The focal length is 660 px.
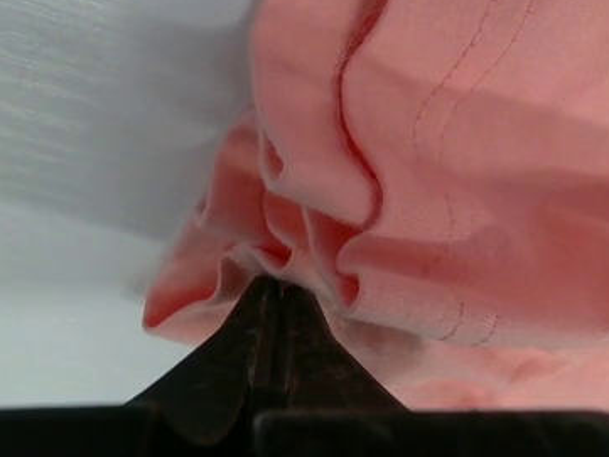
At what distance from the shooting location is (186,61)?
11.3 centimetres

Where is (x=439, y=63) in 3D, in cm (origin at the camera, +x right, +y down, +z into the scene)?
(2.4, -2.9, 11.4)

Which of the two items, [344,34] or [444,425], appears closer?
[444,425]

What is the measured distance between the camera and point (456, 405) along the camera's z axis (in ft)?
0.62

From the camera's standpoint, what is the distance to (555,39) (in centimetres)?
11.3

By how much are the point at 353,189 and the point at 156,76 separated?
4.0 centimetres

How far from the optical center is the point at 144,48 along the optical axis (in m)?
0.11

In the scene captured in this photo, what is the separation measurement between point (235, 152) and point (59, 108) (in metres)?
0.03

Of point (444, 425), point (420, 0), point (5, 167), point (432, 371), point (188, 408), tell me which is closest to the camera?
point (444, 425)

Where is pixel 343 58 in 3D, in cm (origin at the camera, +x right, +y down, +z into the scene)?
(0.7, -2.9, 11.2)

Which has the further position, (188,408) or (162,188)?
(162,188)

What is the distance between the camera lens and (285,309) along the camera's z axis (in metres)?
0.12

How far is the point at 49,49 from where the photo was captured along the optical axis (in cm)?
11.0

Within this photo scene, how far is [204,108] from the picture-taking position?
120 millimetres

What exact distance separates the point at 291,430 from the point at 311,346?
6.6 cm

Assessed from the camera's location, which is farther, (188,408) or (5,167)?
(5,167)

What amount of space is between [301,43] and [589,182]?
68 millimetres

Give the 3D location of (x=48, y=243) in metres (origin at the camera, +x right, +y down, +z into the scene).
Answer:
(-0.055, 0.003, 0.142)

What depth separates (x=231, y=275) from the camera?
0.14m

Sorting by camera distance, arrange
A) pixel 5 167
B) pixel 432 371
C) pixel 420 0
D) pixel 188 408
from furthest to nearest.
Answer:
pixel 432 371
pixel 5 167
pixel 420 0
pixel 188 408

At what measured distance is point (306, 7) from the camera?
107 millimetres

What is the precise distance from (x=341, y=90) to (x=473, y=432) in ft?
0.29
